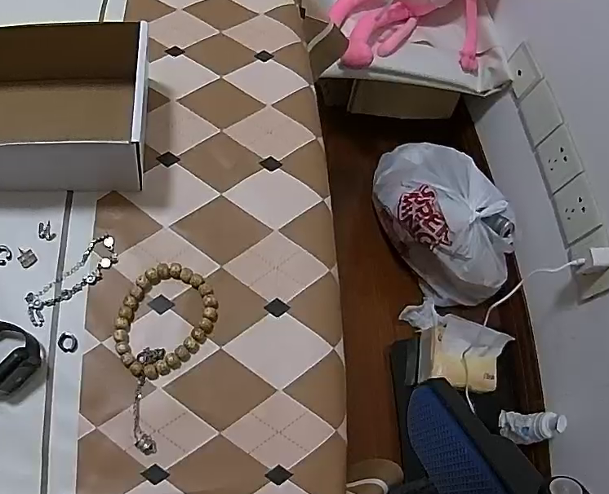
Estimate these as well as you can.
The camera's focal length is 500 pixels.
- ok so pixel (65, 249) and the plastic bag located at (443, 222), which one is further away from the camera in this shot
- The plastic bag located at (443, 222) is deeper.
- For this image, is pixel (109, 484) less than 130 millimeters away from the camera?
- No
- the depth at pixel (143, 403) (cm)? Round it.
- About 32 centimeters from the camera.
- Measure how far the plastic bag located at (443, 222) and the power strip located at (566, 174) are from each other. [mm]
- I'd say 235 millimeters.
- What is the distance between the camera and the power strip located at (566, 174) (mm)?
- Maybe 742 millimeters.
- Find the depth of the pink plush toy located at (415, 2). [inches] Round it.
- Depth: 34 inches.
